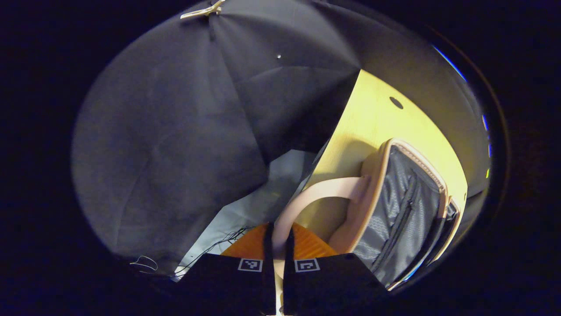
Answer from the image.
In this image, the depth of the counter at 372,118 is roughly 24.3 cm.
In this photo, of the surface at 183,72 and the surface at 221,156, the more distant one is the surface at 221,156.
Straight-line distance, the counter at 372,118 to the surface at 198,126: 38.1 cm.
Between the surface at 342,248 and the surface at 198,126, the more distant from the lens is the surface at 198,126.
The distance between the lens and the surface at 393,195 is 12.1 cm.
